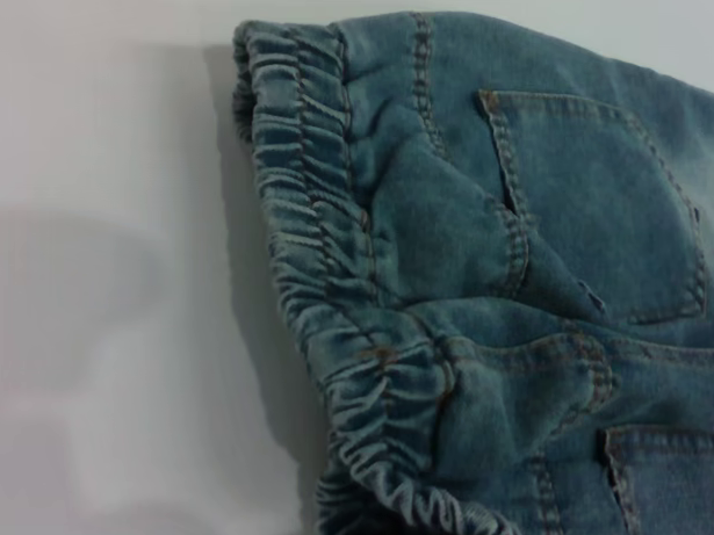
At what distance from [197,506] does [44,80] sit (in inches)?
6.99

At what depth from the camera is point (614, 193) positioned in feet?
1.209

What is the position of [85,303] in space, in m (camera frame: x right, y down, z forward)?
(-0.098, 0.013, 0.255)

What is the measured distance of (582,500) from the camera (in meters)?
0.271

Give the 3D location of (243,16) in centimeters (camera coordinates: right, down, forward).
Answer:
(-5.6, -12.3, 35.0)

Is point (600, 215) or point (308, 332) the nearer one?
point (308, 332)

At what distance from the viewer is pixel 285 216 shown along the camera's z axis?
278 millimetres

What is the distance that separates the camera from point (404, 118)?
1.076ft

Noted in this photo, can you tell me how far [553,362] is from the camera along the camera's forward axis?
270 millimetres

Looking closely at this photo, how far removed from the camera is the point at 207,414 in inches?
10.16

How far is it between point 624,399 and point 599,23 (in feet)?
0.964

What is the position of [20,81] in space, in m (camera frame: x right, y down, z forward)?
(-0.133, -0.073, 0.281)

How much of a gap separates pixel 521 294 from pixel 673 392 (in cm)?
7.4

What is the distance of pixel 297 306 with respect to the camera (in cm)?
26.1

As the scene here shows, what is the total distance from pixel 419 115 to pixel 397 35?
45 mm

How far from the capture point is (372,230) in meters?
0.294

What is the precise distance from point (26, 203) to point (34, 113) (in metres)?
0.041

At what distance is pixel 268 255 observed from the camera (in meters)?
0.297

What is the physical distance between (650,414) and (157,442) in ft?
0.642

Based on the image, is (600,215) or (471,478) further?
(600,215)
